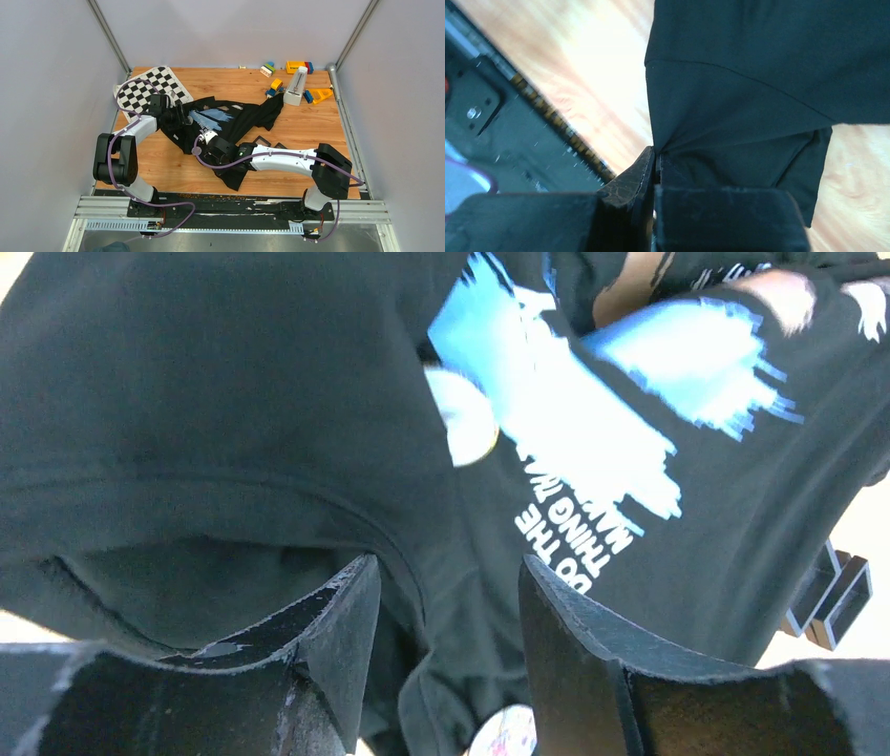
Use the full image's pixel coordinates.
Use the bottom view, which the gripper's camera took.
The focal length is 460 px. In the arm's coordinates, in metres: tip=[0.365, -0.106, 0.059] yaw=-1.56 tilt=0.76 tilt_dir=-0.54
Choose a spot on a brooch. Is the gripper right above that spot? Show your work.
Brooch: at (467, 420)
Going straight down, the gripper lands at: (420, 539)
Gap right in the picture ≈ 0.018 m
Gap up in the picture ≈ 0.043 m
Picture right, in the arm's axes = (cos(yaw), sin(yaw)) = (cos(-1.56), sin(-1.56)) = (0.011, -1.000)
Picture up, in the arm's axes = (-sin(yaw), cos(yaw)) = (1.000, 0.011)
Move = gap right · picture right + gap up · picture up = 0.018 · (0.011, -1.000) + 0.043 · (1.000, 0.011) = (0.043, -0.018) m
Target = tip + move = (0.365, -0.106) + (0.043, -0.018) = (0.408, -0.124) m
Length of the move = √(0.043² + (-0.018)²) = 0.047 m
Lined up (within 0.02 m)? 0.047 ≥ 0.02, so no
